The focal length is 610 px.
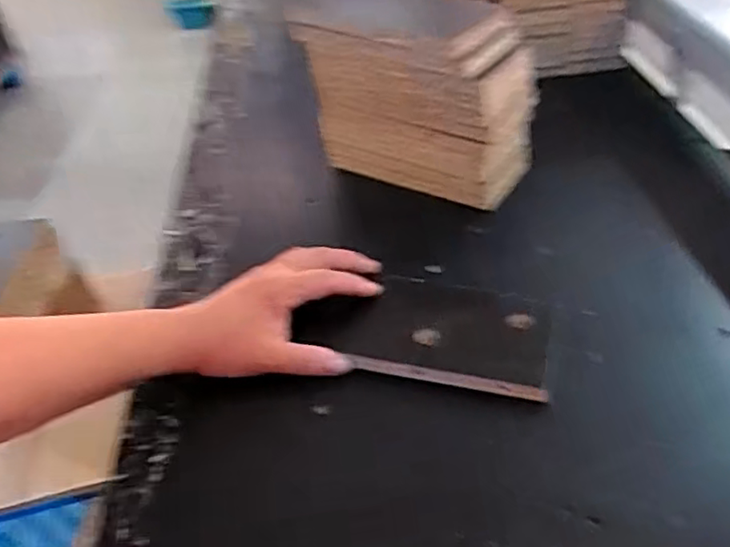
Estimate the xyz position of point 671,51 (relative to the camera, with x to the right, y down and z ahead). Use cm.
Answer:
(41.5, -30.2, 77.2)

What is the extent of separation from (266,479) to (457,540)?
133mm

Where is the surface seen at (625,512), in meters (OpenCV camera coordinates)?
(0.161, 0.149, 0.359)

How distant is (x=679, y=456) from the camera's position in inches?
15.10

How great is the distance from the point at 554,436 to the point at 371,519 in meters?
0.136

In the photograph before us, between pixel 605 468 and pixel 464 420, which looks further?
pixel 464 420

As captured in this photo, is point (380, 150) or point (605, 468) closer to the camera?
point (605, 468)

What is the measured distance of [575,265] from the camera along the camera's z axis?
1.718 ft

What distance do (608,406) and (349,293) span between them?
0.216 meters

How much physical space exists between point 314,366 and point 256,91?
0.609m

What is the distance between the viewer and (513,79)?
552 millimetres

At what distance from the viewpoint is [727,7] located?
76.6 cm

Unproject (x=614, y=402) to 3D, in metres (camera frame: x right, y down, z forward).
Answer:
(0.181, 0.094, 0.422)

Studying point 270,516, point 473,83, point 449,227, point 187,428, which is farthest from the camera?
point 449,227

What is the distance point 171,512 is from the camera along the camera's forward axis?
16.14 inches

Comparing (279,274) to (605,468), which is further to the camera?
(279,274)

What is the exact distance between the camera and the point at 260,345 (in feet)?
1.525

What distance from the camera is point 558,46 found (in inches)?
31.97

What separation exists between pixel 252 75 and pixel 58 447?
563 millimetres

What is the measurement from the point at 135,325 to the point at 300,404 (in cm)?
12.4

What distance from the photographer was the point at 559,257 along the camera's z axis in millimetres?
536

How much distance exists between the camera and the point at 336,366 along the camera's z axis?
46.8 centimetres

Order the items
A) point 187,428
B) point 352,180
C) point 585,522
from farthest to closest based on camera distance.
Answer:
point 352,180
point 187,428
point 585,522
